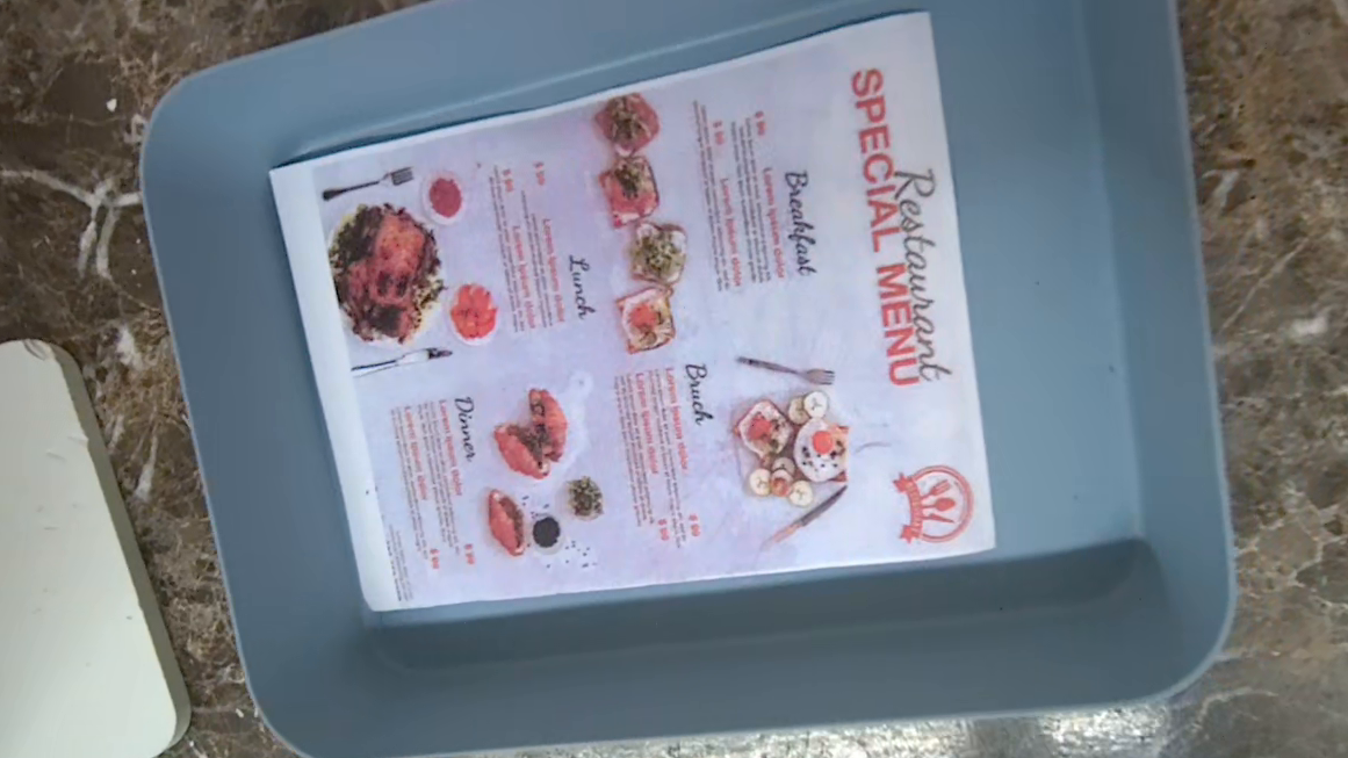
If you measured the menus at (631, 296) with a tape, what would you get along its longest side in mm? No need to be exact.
208 millimetres or so.
